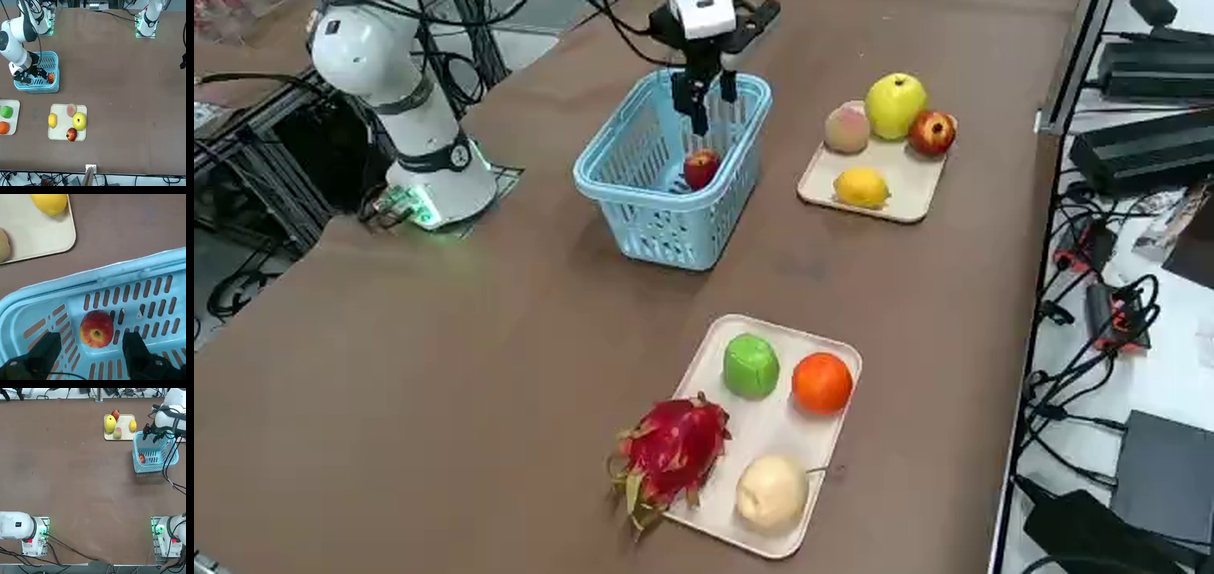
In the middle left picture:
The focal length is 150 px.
Query: Find the true width of the red apple at (96, 328).
[A] 0.7 inches [B] 1.6 inches [C] 2.4 inches [D] 1.1 inches
Result: C
